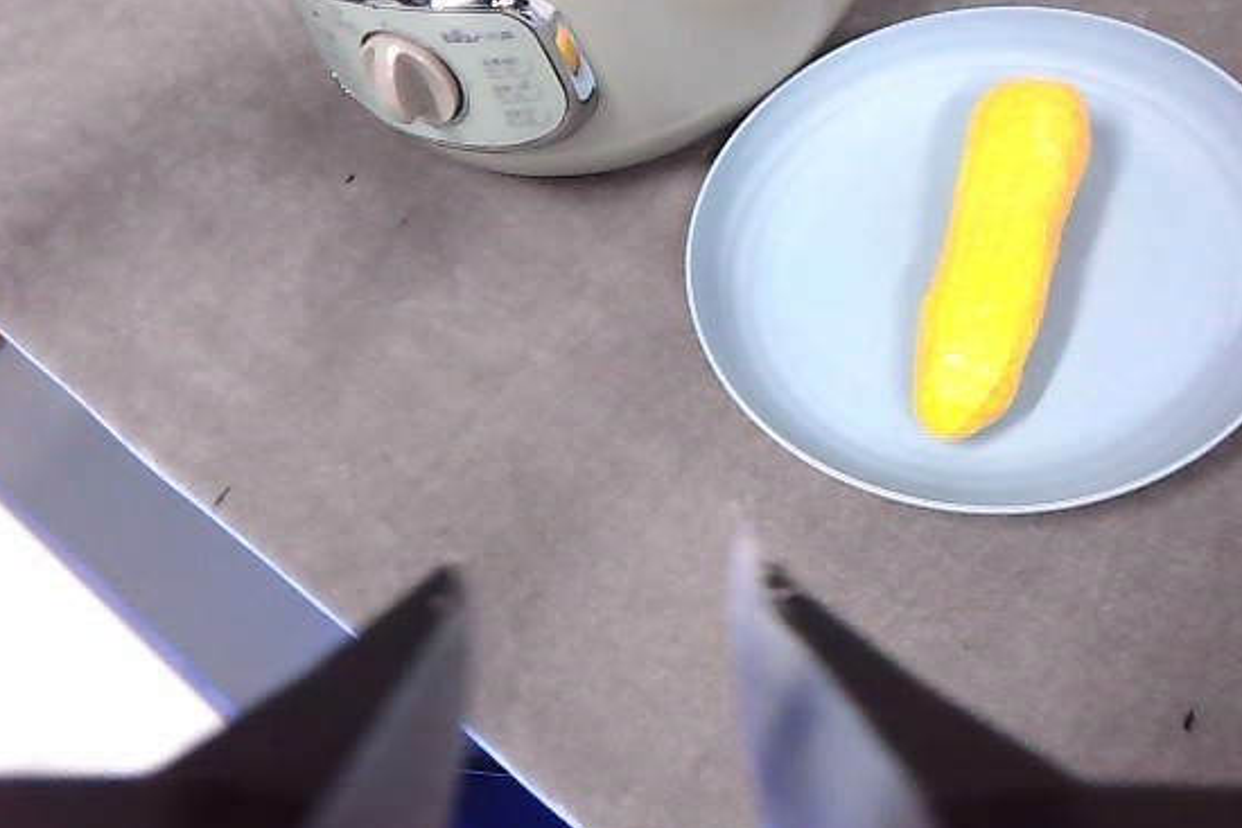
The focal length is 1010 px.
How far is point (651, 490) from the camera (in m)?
0.361
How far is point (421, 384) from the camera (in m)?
0.409
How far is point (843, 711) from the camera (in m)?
0.091
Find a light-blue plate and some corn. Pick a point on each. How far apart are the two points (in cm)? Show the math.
Light-blue plate: pixel (1175, 321), depth ≈ 33.1 cm
Corn: pixel (1026, 152), depth ≈ 33.3 cm
Offset in the image plane ≈ 7.3 cm
Depth offset = 33.3 - 33.1 = 0.2 cm
Distance = √(offset in the image plane² + depth offset²) = √(7.3² + 0.2²) = 7.3 cm
